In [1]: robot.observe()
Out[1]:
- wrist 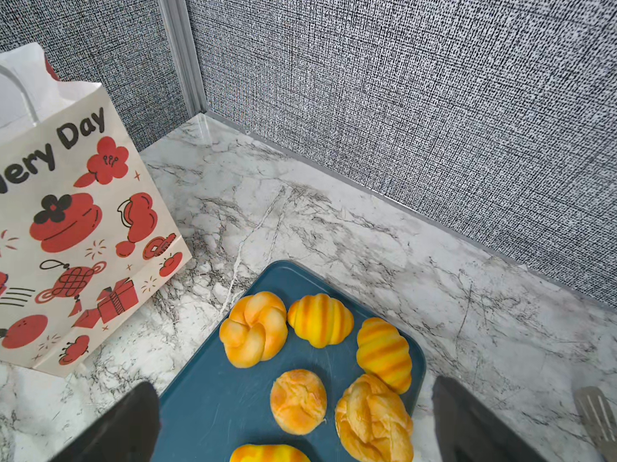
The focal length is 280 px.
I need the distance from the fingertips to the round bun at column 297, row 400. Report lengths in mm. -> 268
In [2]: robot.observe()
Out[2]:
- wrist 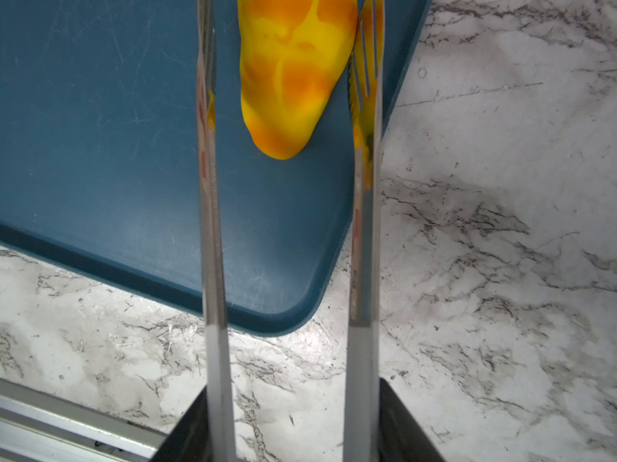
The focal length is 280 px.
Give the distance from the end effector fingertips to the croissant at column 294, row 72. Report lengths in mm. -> 134
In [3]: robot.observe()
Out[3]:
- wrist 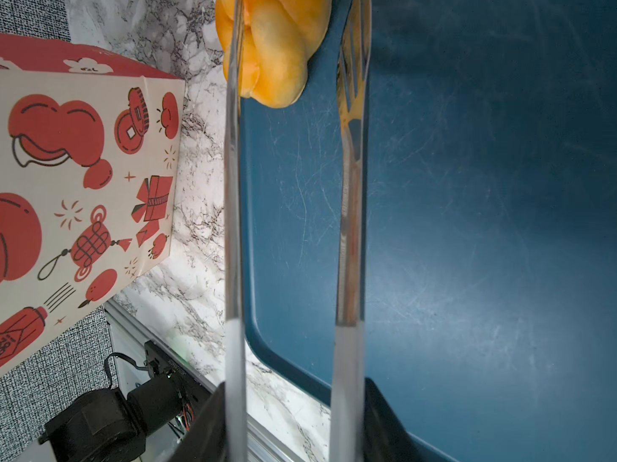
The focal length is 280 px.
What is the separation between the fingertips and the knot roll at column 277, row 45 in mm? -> 175
